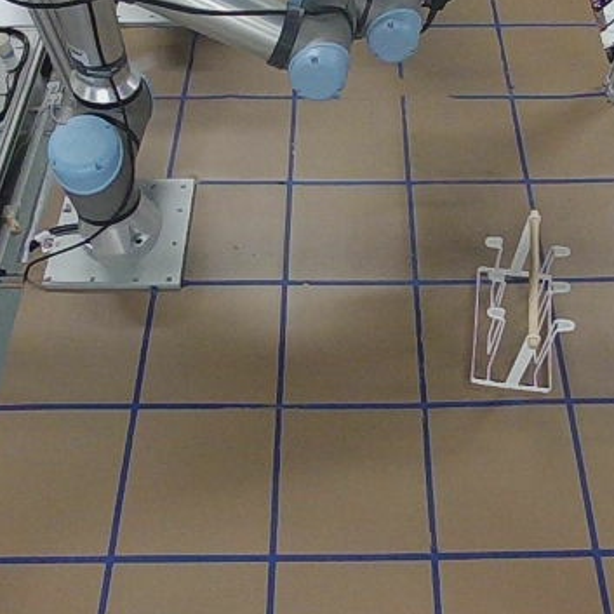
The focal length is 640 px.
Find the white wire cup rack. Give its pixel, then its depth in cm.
(512, 303), 115.2 cm
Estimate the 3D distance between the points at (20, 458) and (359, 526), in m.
0.550
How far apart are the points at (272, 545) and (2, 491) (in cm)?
43.1
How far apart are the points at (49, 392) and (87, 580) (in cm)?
31.7
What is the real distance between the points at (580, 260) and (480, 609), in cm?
64.4
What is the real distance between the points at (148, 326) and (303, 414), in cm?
32.5
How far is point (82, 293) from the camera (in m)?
1.172
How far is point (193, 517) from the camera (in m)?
0.977
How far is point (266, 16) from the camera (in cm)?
79.1
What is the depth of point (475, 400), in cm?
106.3
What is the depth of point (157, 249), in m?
1.204
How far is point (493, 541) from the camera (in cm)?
95.3
